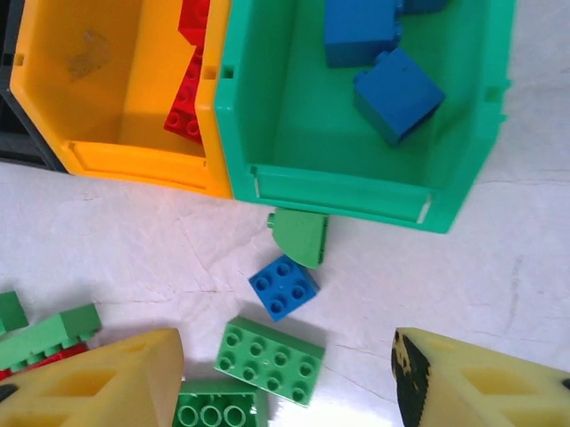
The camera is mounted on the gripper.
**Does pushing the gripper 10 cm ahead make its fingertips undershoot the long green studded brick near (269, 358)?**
No

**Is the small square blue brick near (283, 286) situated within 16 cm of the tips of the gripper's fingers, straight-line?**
Yes

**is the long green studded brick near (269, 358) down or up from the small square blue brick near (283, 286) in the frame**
Down

